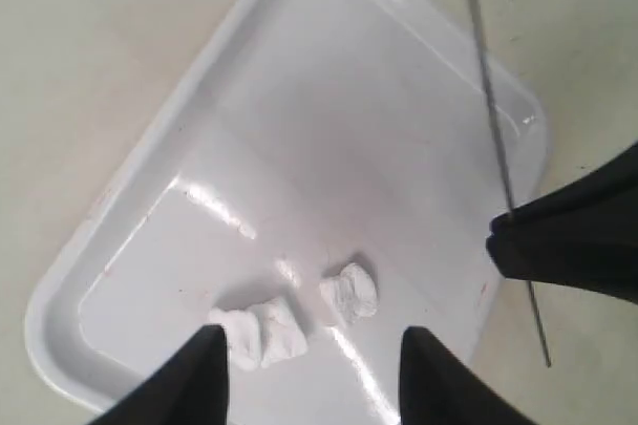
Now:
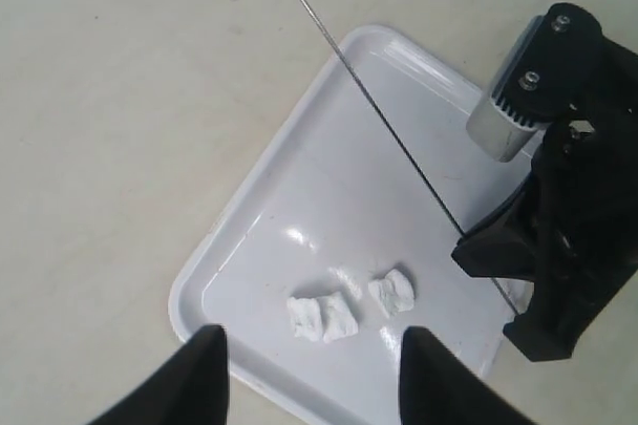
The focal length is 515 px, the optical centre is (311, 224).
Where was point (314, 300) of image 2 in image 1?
[250, 312]
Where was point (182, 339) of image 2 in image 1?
[46, 382]
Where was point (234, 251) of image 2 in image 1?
[129, 242]
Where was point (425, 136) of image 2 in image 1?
[389, 86]
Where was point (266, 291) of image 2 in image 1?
[178, 300]
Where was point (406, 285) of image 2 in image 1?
[368, 284]
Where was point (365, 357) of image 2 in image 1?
[317, 382]
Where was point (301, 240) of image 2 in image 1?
[229, 223]
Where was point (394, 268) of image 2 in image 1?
[351, 261]
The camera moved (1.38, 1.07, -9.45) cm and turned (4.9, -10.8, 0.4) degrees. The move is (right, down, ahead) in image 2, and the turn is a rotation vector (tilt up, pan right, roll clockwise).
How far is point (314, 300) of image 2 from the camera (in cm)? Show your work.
Match in image 1: (250, 312)
Lens distortion: small
Corrected for the turn = (250, 312) rotated by (-4.9, 10.8, -0.4) degrees = (348, 358)
Parallax in y = 358 − 300 = 58 px
Pixels from centre = 358 − 224 = 134 px
Depth = (focal length × move down − pixels from centre × move ahead) / parallax = (515 × 1.07 − 134 × (-9.45)) / 58 = (551.05 − (-1266.3)) / 58 = 1817.35 / 58 = 31.3 cm
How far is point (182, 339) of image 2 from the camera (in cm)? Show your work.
Match in image 1: (46, 382)
Lens distortion: small
Corrected for the turn = (46, 382) rotated by (-4.9, 10.8, -0.4) degrees = (155, 419)
Parallax in y = 419 − 339 = 80 px
Pixels from centre = 419 − 224 = 195 px
Depth = (focal length × move down − pixels from centre × move ahead) / parallax = (515 × 1.07 − 195 × (-9.45)) / 80 = (551.05 − (-1842.75)) / 80 = 2393.8 / 80 = 29.9 cm
